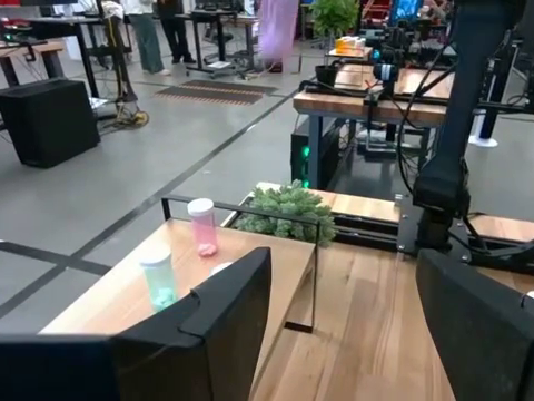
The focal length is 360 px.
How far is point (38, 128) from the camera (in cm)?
257.9
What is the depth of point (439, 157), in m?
0.581
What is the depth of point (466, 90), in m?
0.510
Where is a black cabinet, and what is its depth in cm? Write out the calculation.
Location: (42, 120)
Endpoints: (35, 81), (64, 161)
Size in the image = √((64 - 35)² + (161 - 81)²) = 85 px
Actual size ≈ 61.3 cm
Depth = focal length · actual size / size in the image = 360 · 61.3 / 85 = 259.6 cm
